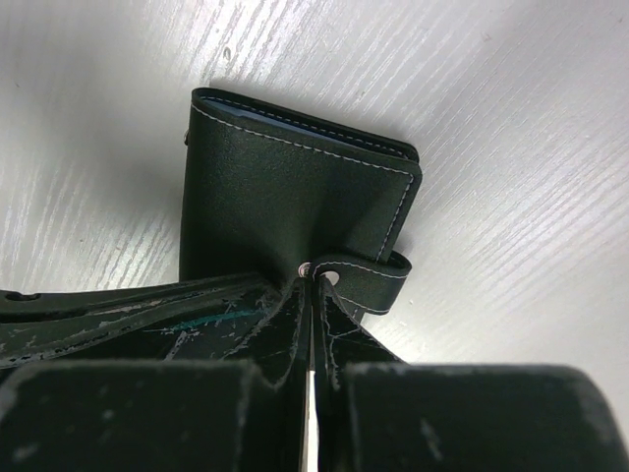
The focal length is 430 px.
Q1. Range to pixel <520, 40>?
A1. Approximately 116 mm

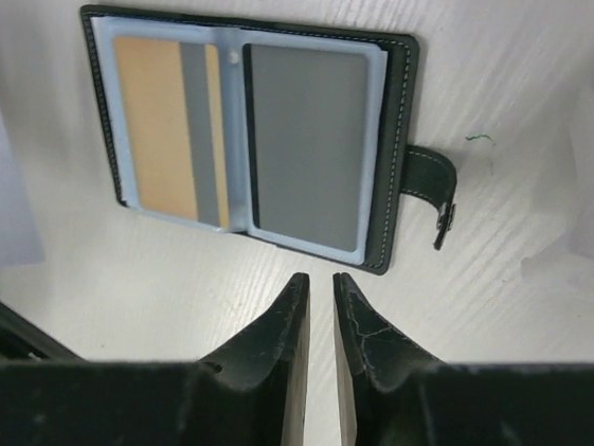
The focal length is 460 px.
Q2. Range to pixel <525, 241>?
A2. Approximately 178 mm

